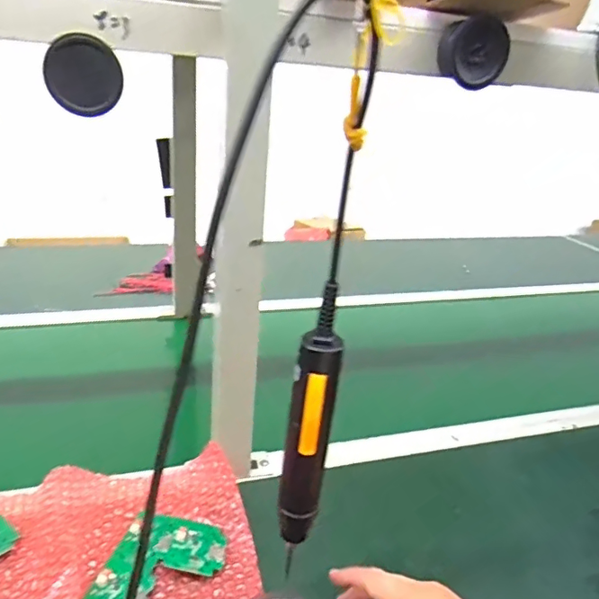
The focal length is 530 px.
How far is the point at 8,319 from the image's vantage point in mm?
974

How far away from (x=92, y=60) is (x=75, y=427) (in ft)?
2.703

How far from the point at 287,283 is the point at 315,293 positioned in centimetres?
12.1

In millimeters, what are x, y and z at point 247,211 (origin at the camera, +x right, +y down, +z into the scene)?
(-48, -81, 494)

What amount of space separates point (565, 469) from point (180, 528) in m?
0.463

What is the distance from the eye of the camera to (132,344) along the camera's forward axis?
1.018 m

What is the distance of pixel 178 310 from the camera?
0.983 meters

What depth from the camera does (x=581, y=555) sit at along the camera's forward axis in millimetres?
559

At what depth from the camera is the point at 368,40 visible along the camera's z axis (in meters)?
0.285

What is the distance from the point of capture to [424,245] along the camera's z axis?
169.6 cm

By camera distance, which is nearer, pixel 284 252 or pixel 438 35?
pixel 438 35

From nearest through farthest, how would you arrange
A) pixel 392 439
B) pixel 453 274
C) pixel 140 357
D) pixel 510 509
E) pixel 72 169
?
pixel 510 509 < pixel 392 439 < pixel 140 357 < pixel 453 274 < pixel 72 169

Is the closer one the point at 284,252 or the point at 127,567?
the point at 127,567

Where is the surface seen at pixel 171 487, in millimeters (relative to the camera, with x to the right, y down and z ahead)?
(-142, 208, 586)

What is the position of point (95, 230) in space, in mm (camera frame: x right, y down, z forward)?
(-1010, -341, 2631)

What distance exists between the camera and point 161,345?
3.317ft

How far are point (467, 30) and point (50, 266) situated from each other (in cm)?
109.3

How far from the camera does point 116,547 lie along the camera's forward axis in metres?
0.514

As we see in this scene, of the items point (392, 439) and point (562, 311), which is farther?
point (562, 311)

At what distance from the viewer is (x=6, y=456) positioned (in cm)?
101.2

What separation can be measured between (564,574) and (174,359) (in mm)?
718

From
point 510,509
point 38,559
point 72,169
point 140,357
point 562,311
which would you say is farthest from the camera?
point 72,169

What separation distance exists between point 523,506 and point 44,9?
0.681m
